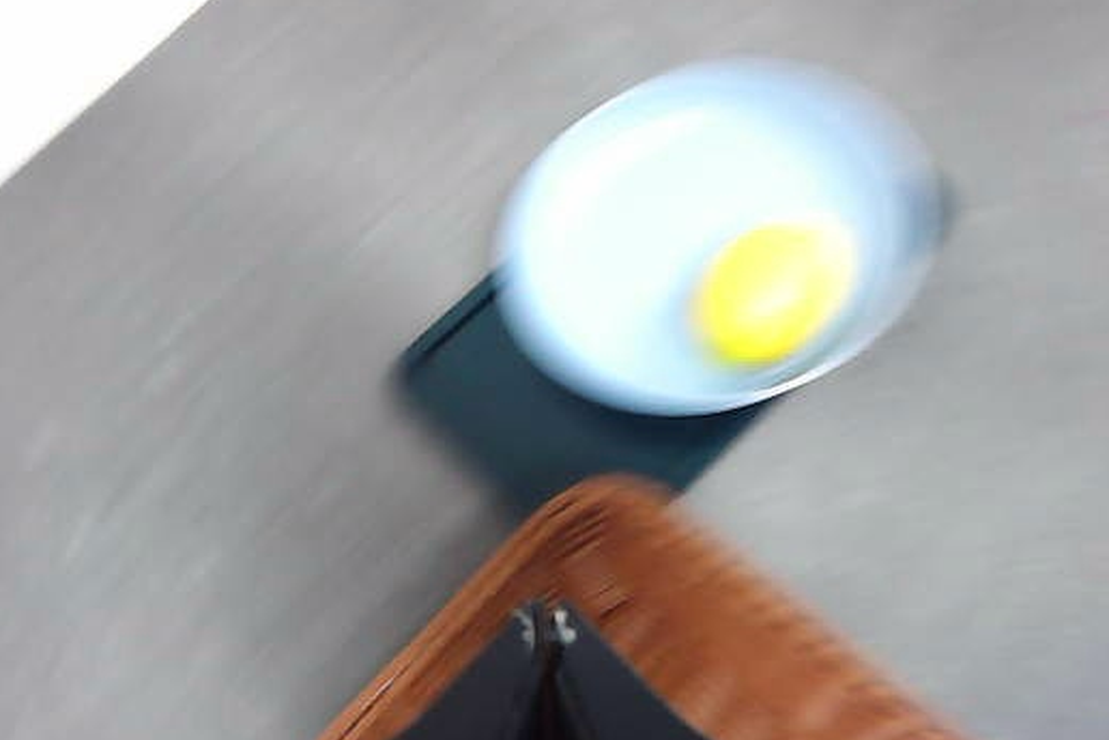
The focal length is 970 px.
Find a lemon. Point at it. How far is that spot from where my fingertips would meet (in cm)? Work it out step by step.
Where the fingertips would meet: at (546, 635), depth ≈ 13.3 cm
Lemon: at (774, 291), depth ≈ 44.9 cm
Ahead = object depth - fingertip depth = 44.9 - 13.3 = 31.6 cm
Right of the fingertips ≈ 10.5 cm
Down from the fingertips ≈ -9.4 cm
Total distance = sqrt(ahead^2 + right^2 + down^2) = sqrt(31.6^2 + 10.5^2 + (-9.4)^2) = 34.6 cm
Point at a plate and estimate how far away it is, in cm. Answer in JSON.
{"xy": [617, 263], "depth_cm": 52.8}
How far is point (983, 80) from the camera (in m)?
0.526
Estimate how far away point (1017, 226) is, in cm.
48.6
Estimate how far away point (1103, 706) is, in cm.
39.2
